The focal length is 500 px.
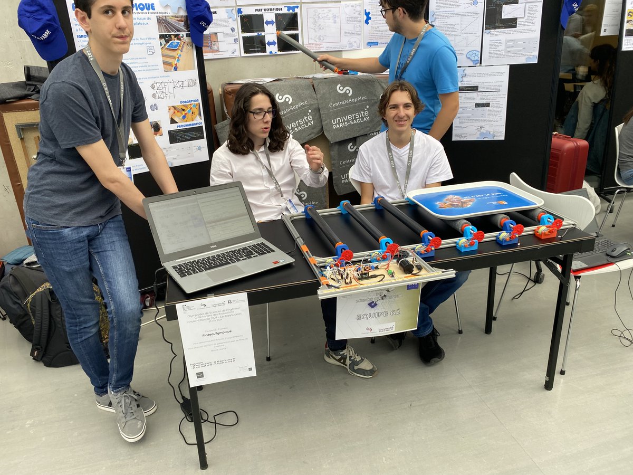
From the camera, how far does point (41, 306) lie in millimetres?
2357

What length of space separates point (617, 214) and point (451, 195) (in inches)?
85.2

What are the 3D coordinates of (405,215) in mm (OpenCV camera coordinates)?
(337, -83, 1896)

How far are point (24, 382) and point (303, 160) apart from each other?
1666 mm

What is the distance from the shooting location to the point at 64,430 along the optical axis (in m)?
1.99

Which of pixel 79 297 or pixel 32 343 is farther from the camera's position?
pixel 32 343

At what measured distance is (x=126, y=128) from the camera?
1.78 m

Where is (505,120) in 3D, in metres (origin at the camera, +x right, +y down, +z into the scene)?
(1.24, -0.77, 3.27)

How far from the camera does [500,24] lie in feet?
10.2

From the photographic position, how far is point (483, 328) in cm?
255

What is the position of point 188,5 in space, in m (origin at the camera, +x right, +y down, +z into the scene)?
(-0.66, -1.19, 2.56)

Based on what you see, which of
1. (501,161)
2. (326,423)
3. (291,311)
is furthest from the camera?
(501,161)

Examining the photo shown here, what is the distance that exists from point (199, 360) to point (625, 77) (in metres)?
4.17

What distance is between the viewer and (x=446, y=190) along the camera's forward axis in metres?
2.10

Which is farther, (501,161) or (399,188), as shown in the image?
(501,161)

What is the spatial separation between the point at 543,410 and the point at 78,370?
6.80 feet

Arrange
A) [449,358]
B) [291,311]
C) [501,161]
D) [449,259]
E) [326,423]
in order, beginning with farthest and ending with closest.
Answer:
[501,161] > [291,311] > [449,358] > [326,423] > [449,259]

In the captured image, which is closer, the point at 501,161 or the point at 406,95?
the point at 406,95

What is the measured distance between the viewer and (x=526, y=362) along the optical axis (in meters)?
2.27

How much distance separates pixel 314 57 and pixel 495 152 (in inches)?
53.5

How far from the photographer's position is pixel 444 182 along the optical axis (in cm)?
354

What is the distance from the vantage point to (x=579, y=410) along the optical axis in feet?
6.42

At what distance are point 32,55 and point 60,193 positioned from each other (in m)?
1.96
